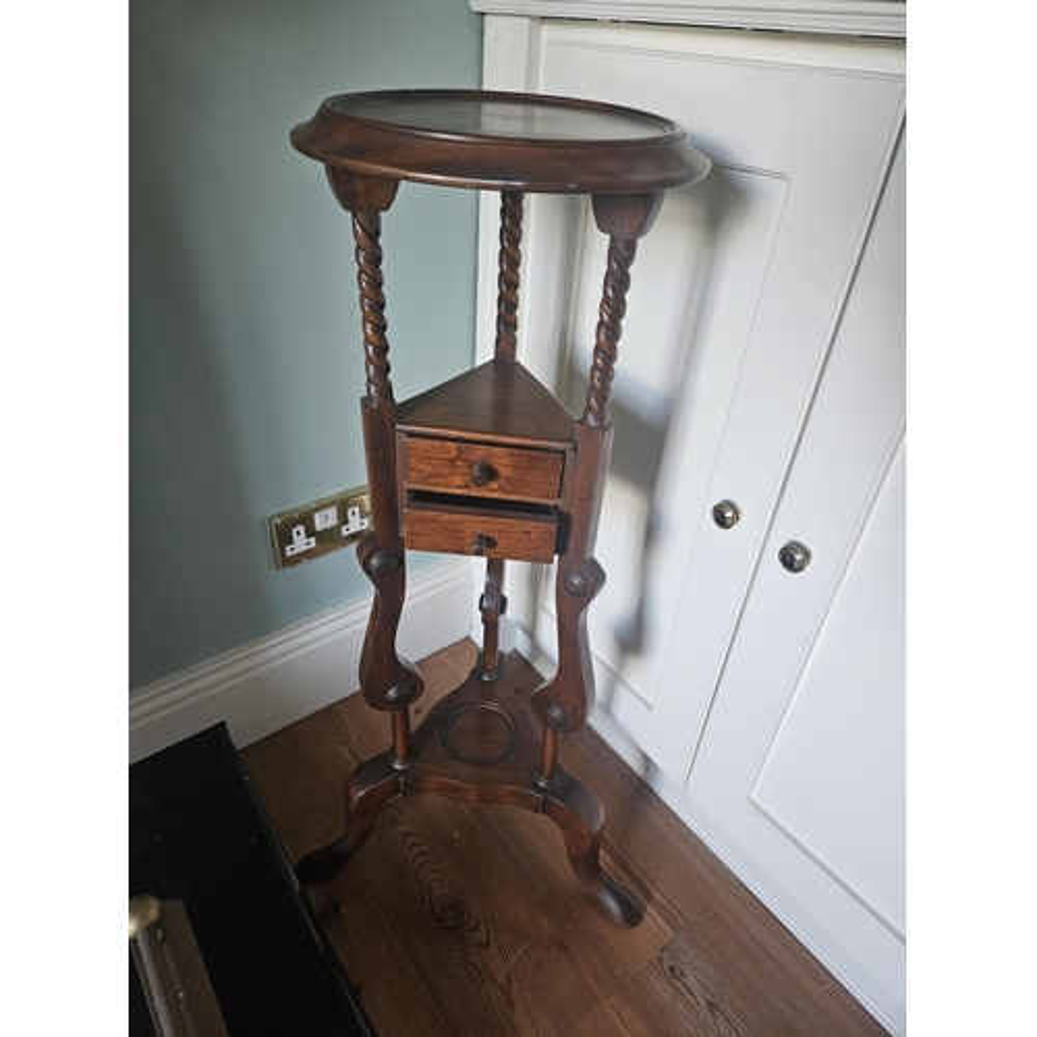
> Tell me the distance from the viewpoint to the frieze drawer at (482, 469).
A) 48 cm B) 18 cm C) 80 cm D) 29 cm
C
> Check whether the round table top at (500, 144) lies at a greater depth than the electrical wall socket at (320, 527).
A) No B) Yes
A
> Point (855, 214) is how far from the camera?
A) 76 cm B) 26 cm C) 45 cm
A
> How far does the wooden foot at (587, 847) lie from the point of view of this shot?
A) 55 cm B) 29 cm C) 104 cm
C
